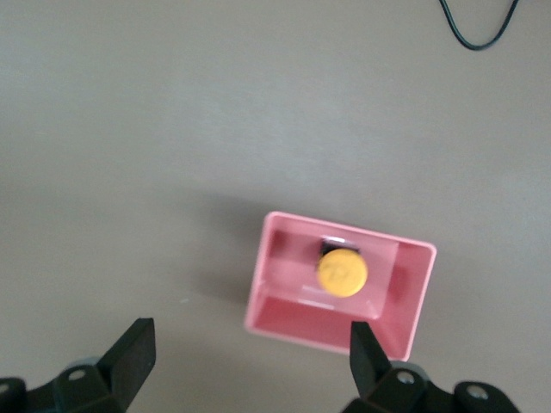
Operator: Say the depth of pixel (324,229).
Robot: 347 millimeters.
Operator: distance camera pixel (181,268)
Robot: Depth: 363 millimeters.
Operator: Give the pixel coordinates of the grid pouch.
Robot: No grid pouch in view, so I can't say.
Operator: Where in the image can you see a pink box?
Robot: (413,297)
